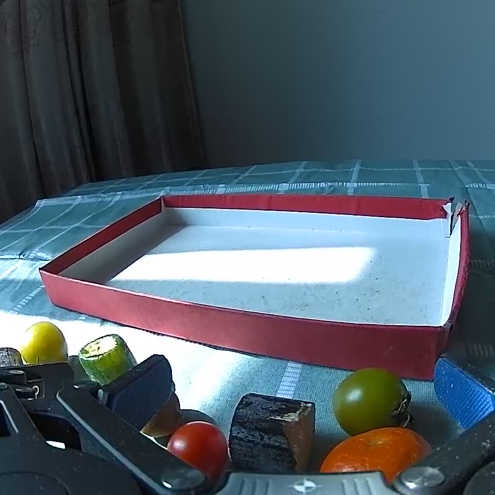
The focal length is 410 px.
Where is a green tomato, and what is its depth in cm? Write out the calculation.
Position in the image: (369, 398)
Edges: (332, 406), (409, 392)
Span in the image = sqrt((409 - 332)**2 + (406 - 392)**2) = 78 px
True span ~ 3.3 cm
Depth = focal length * true span / span in the image = 410 * 3.3 / 78 = 17.3 cm
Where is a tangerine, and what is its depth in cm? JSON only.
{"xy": [388, 449], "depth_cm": 13.0}
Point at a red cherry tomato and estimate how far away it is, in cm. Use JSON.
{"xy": [200, 445], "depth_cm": 15.4}
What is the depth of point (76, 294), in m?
0.279
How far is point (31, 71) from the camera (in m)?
0.756
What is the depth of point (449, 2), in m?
0.872
